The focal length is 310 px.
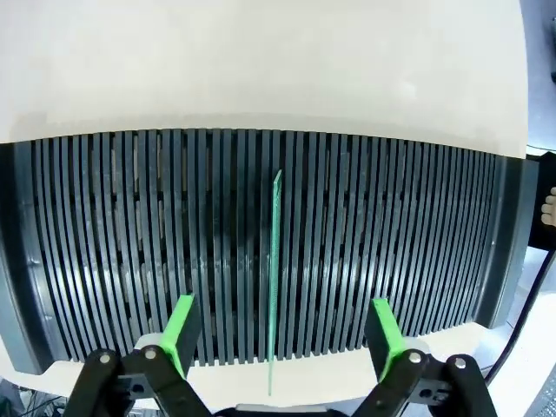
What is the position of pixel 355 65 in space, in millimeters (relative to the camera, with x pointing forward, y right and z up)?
(219, 61, 119)

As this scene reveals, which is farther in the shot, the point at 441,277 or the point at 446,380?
the point at 441,277

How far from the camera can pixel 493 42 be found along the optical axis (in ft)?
0.778

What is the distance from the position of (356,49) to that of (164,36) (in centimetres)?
14.6

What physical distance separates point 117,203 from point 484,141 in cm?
33.0

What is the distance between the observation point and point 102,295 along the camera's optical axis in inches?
7.60

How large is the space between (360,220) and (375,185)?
0.028 m

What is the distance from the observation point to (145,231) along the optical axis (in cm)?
19.2

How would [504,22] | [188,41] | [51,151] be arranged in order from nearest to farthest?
[51,151] < [188,41] < [504,22]

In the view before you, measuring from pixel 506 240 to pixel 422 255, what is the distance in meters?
0.103

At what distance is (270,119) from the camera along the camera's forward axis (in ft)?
0.708

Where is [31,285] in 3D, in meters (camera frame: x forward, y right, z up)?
(0.175, -0.184, -0.051)

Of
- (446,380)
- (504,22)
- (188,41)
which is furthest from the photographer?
(504,22)

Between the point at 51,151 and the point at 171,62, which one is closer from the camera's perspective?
the point at 51,151

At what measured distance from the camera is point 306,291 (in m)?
0.226

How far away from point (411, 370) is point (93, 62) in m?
0.257

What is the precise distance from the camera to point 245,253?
21.2 centimetres

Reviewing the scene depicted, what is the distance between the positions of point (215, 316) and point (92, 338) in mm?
102

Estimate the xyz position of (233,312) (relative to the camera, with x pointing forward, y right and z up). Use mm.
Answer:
(224, -34, -72)

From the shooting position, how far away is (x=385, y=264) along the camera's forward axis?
23.8cm

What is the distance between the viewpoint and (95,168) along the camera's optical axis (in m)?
0.176

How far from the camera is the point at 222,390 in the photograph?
257mm

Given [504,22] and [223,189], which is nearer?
[223,189]
